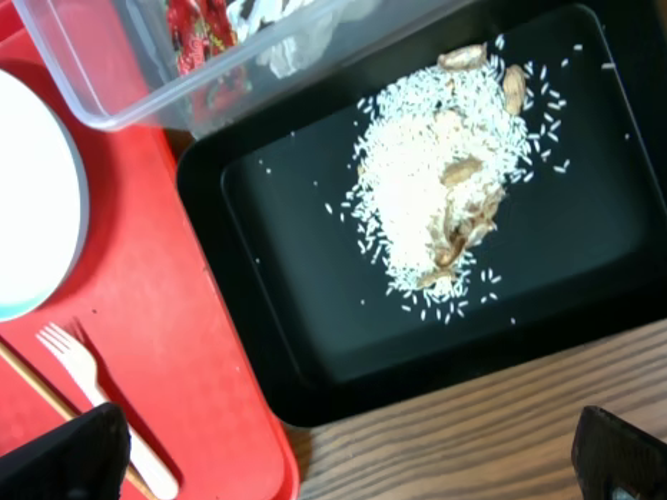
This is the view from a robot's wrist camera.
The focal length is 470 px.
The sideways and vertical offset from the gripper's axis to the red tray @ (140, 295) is 153 mm to the left and 93 mm down.
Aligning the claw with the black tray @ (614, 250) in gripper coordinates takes 154 mm to the right and 38 mm down.
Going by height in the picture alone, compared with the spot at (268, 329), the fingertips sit lower.
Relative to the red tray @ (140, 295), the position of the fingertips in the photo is lower.
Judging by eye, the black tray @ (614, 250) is 271 mm from the camera.
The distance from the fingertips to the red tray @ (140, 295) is 284 mm.
